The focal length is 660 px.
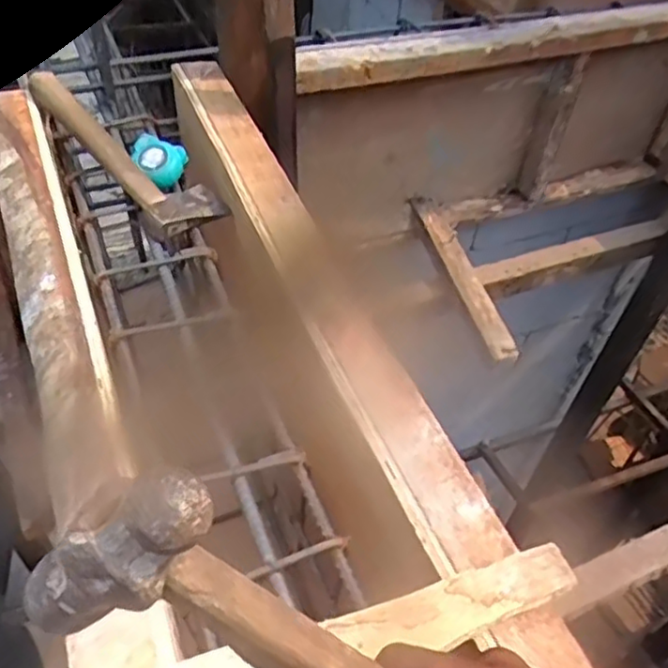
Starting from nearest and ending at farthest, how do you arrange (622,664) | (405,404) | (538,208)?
(405,404) → (538,208) → (622,664)

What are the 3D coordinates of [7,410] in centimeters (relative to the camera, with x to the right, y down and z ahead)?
(-50.5, 11.8, 103.0)

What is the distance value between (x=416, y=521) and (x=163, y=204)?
498 mm

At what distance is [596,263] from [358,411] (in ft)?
3.733

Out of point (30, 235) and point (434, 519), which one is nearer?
point (434, 519)

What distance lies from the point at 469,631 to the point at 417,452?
156 millimetres

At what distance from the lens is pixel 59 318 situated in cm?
65.4

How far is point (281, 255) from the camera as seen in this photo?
2.489 ft

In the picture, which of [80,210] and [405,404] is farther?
[80,210]

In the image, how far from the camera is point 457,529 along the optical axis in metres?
0.532

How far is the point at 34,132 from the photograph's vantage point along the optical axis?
85.2cm

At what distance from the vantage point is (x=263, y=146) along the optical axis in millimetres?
872

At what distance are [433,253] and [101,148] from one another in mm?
700

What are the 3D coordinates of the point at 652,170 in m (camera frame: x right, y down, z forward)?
(0.745, -0.383, 1.554)

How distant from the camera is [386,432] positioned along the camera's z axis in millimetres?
595

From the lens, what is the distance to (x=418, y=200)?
4.581 ft

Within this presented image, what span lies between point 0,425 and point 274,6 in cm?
72.8

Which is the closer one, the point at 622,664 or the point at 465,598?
the point at 465,598

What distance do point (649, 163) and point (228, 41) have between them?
1.067 metres

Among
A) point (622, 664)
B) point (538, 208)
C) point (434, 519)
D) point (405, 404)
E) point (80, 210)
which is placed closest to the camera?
point (434, 519)

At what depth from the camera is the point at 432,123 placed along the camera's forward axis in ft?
4.307

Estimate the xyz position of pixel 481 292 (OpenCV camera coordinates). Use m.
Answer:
(0.277, -0.078, 1.247)

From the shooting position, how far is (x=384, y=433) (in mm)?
594
